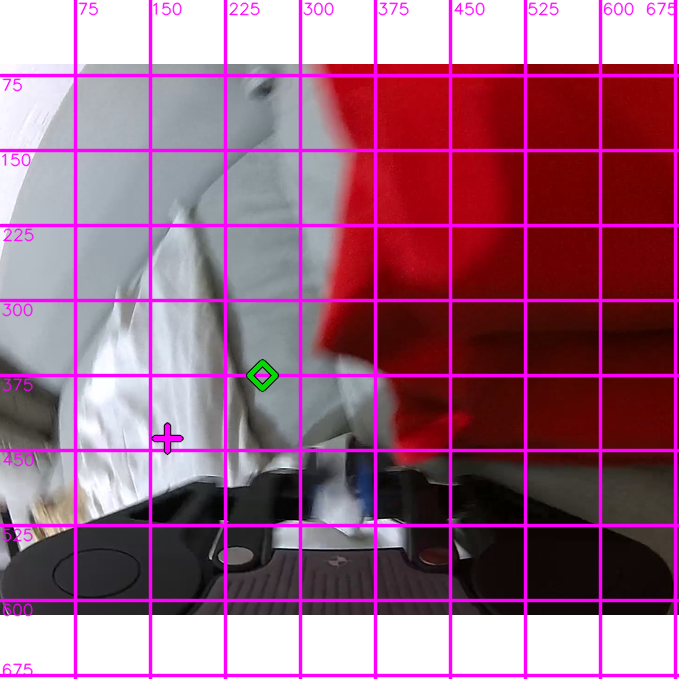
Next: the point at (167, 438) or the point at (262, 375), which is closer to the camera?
The point at (262, 375).
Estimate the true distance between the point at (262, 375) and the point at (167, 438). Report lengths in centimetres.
12.0 centimeters.
